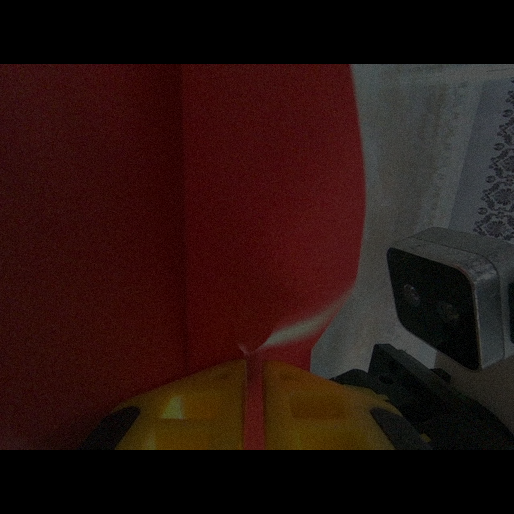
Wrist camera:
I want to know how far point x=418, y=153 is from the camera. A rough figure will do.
about 25cm

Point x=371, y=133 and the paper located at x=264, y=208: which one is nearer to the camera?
the paper located at x=264, y=208

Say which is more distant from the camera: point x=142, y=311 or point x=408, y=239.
point x=408, y=239

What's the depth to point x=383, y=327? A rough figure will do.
about 28cm

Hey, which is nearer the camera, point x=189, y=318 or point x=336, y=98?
point x=189, y=318

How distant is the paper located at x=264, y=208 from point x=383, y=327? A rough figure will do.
about 23cm

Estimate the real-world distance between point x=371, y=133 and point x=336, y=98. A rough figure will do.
about 6cm

